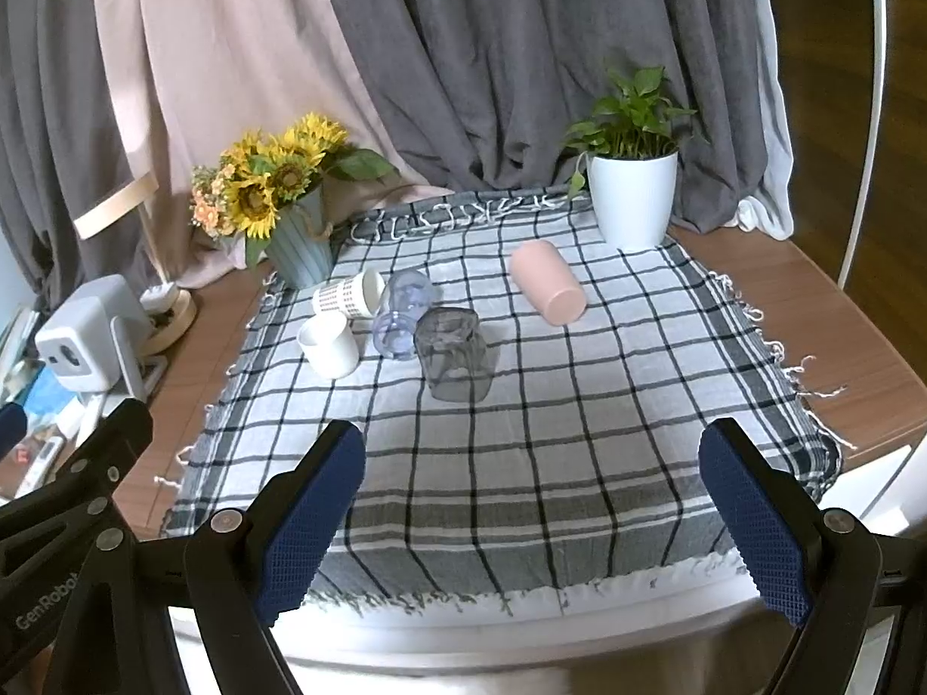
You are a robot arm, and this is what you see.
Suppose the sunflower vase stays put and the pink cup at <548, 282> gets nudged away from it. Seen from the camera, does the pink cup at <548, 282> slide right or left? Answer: Right
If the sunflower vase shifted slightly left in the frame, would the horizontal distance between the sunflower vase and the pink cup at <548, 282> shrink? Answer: No
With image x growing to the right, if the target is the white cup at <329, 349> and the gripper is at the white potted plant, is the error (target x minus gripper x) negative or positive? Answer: Negative
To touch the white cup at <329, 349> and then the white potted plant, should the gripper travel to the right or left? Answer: Right
